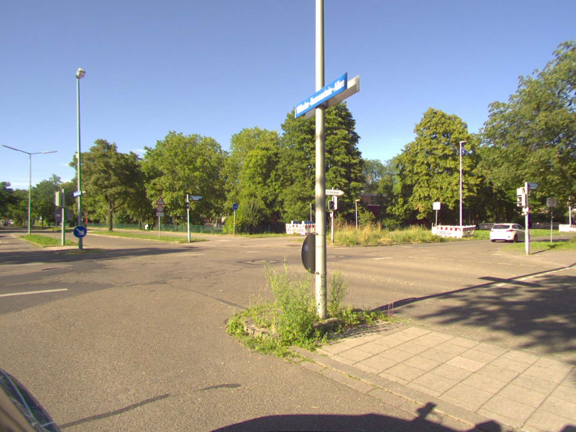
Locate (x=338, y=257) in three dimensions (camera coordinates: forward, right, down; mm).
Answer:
(15868, 2255, 1795)

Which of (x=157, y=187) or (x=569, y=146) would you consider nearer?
(x=569, y=146)

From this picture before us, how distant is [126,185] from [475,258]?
41.9 meters

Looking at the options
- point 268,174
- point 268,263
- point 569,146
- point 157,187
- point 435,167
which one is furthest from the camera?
point 435,167

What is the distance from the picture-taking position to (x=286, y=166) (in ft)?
158

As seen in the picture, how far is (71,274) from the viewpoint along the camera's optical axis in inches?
414

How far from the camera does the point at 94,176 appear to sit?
4571 centimetres

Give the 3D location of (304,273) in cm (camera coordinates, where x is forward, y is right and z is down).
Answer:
(1039, 50, 162)

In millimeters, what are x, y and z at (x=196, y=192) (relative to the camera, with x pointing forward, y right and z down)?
(45225, -11398, -2815)

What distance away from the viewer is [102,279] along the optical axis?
952 cm

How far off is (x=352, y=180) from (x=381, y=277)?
3547cm

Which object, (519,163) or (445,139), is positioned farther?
(445,139)

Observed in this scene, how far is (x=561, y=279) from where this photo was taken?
30.9 feet

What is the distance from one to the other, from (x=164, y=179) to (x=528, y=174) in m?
38.8

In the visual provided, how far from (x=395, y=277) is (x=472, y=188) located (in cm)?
4840

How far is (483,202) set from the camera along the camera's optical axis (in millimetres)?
53040

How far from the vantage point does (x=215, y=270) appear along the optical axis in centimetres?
1142

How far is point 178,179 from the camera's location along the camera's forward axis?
144ft

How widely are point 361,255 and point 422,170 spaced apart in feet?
125

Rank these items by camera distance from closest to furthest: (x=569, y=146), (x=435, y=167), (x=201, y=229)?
1. (x=569, y=146)
2. (x=201, y=229)
3. (x=435, y=167)

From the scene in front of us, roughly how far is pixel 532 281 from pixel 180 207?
127ft

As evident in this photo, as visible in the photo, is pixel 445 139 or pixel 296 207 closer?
pixel 296 207

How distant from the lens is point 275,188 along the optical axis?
47904mm
